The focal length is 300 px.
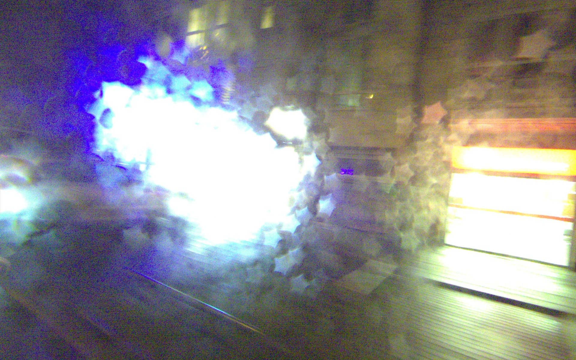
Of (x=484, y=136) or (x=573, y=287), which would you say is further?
(x=484, y=136)

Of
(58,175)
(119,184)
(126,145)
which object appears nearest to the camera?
(58,175)

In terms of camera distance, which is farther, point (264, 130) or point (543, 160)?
point (264, 130)

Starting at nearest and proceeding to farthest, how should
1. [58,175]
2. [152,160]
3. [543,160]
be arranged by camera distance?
1. [58,175]
2. [543,160]
3. [152,160]

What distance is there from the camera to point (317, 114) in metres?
3.87

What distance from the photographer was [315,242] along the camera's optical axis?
6747 mm

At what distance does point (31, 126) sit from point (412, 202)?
26.8 meters

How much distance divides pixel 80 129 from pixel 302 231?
87.5 ft

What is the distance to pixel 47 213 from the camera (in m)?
5.38

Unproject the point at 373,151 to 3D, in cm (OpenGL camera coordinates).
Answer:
(266, 113, -932)

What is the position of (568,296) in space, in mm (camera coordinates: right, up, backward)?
(4767, -1790, -5062)

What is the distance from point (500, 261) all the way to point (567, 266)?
1507 millimetres

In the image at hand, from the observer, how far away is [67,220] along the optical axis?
5.63 meters

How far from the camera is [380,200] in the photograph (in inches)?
232

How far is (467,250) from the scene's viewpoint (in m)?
8.85

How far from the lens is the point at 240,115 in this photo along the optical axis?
13.3 m

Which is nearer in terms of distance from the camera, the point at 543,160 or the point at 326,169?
the point at 543,160

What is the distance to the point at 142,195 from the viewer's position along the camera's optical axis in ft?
22.6

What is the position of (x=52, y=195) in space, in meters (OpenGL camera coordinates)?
(-4.31, -0.12, -5.39)

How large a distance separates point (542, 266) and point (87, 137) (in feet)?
94.1

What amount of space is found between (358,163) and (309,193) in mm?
7339

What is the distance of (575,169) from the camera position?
7481mm

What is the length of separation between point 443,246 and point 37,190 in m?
9.89
